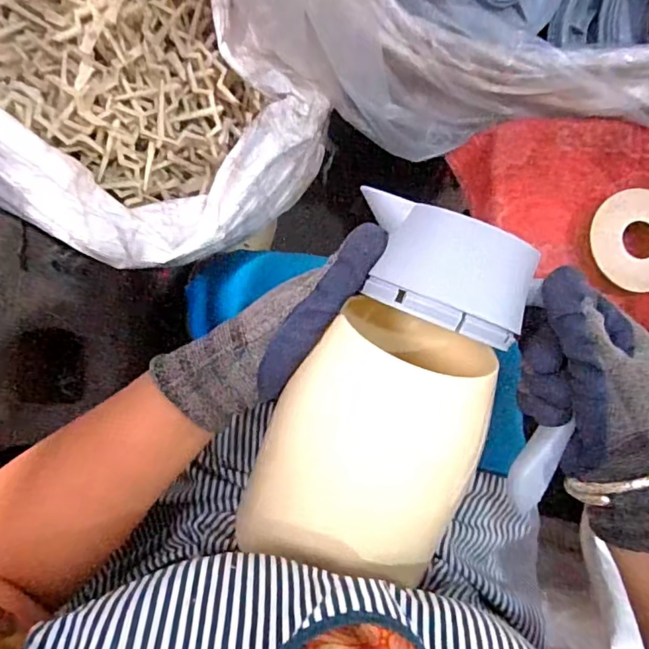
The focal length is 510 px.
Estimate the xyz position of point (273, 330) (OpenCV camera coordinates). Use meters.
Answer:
(-0.029, 0.004, 0.290)

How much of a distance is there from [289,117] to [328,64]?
67mm

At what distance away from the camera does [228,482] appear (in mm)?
407

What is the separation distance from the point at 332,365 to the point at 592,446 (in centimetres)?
15.4

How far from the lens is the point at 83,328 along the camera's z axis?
2.389 feet

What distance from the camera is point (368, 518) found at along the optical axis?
298mm

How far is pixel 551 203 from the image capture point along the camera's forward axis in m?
0.528

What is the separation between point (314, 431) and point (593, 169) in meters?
0.429

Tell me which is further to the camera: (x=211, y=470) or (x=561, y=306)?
(x=211, y=470)

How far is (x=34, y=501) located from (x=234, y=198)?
0.295 m

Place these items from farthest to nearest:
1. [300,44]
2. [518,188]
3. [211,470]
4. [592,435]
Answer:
[518,188]
[300,44]
[211,470]
[592,435]

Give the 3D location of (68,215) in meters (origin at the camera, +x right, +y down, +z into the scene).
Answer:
(-0.225, -0.095, 0.452)

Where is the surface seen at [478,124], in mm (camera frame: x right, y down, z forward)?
(163, -210, 546)

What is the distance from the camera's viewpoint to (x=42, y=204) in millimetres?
452

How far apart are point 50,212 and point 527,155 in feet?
1.516

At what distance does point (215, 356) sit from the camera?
11.77 inches

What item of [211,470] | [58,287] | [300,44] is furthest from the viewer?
[58,287]

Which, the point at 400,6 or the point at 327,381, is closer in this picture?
the point at 327,381

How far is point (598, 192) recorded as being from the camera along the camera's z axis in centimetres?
53.6

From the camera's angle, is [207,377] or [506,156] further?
[506,156]

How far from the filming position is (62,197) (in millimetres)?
446

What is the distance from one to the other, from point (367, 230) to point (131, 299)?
0.585 metres

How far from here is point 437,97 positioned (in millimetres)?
547
